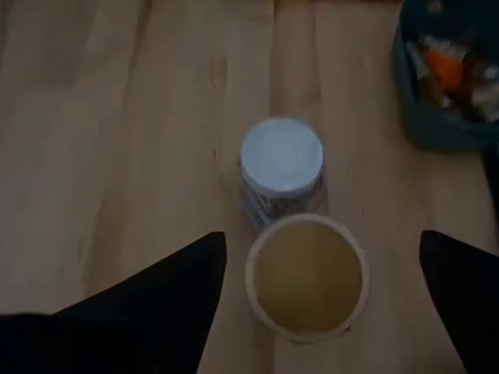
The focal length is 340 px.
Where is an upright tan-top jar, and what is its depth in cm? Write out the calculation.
Location: (306, 275)
Edges: (287, 216), (327, 337)
Size in the image = √((327 − 287)² + (337 − 216)²) = 127 px
Physical size ≈ 5.7 cm
Depth = focal length × physical size / size in the image = 340 × 5.7 / 127 = 15.3 cm
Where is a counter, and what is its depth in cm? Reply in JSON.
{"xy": [85, 156], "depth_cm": 28.5}
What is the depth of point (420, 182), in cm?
30.3
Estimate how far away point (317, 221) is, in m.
0.165
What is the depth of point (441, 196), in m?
0.300
